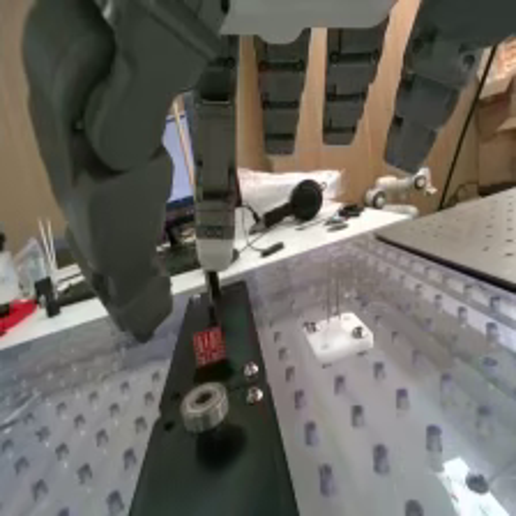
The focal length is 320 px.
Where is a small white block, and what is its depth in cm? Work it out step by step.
Location: (337, 339)
Opposite edges: (311, 346), (368, 327)
Apparent span = √((368 - 311)² + (346 - 327)²) = 60 px
Real span ≈ 3.9 cm
Distance from the camera = focal length · real span / apparent span = 320 · 3.9 / 60 = 20.8 cm
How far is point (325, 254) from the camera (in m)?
0.411
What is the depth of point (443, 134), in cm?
277.9
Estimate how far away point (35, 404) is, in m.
0.254
